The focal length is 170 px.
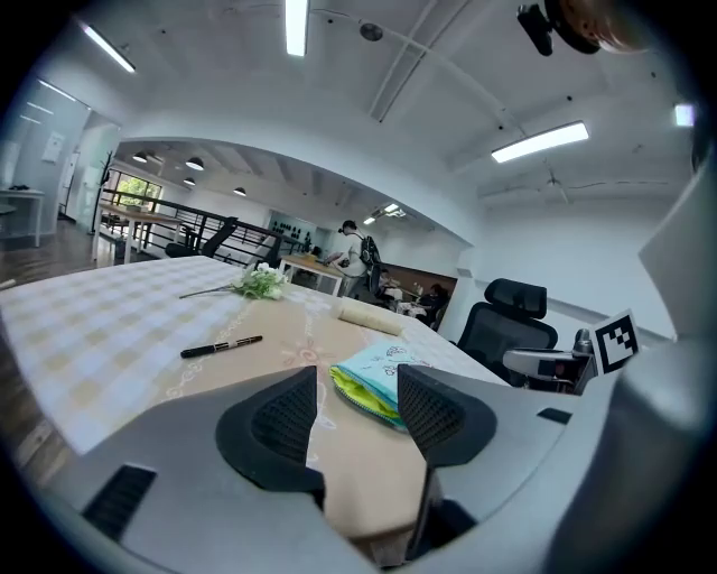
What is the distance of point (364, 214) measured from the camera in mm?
5334

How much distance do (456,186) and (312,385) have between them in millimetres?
4063

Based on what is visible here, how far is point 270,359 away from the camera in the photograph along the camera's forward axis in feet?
0.810

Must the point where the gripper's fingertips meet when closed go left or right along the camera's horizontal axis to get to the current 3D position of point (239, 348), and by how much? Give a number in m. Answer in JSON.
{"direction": "left", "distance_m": 0.205}

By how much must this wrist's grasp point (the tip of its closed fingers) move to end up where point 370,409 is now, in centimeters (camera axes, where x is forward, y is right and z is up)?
(8.7, 0.9, -11.4)

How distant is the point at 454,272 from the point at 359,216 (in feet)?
11.120

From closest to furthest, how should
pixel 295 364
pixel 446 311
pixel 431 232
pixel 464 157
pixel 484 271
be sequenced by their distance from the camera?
pixel 295 364 → pixel 464 157 → pixel 484 271 → pixel 446 311 → pixel 431 232

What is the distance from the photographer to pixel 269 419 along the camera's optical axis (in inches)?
2.07

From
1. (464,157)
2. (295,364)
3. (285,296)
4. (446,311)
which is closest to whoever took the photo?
(295,364)

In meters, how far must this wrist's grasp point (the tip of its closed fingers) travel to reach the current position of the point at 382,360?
0.199

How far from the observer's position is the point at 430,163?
2.696 meters

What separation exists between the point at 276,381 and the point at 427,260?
496.4cm

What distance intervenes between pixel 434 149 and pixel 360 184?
172.1 centimetres

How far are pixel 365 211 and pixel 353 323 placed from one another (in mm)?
5418

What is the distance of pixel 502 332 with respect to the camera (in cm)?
74.9

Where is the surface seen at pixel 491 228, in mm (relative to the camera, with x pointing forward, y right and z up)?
(2987, 2864, 1238)

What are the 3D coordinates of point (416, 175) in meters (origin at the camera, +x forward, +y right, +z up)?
(2.690, 1.066, 2.019)

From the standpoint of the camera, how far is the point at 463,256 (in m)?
3.454

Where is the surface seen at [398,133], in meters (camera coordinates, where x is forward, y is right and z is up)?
(2.440, 0.738, 2.778)

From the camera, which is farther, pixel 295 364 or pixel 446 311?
pixel 446 311

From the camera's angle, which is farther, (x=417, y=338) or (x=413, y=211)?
(x=413, y=211)

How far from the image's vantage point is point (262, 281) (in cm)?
48.8

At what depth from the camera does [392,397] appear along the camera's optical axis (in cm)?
19.4

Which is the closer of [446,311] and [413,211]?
[413,211]

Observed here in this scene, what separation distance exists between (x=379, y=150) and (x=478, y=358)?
3224 millimetres

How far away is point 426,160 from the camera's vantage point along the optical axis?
104.99 inches

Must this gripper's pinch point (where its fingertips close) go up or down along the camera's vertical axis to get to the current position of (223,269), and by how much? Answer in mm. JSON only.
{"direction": "up", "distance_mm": 119}
